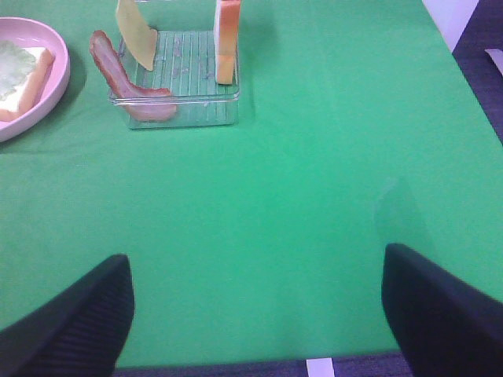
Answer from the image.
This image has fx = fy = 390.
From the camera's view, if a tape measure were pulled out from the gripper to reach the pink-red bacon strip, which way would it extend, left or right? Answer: left
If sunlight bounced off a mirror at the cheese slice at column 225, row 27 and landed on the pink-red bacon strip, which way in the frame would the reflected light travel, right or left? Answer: left
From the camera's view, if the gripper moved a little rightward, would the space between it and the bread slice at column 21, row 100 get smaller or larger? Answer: larger
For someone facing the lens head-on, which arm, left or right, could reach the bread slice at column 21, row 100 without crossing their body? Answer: right
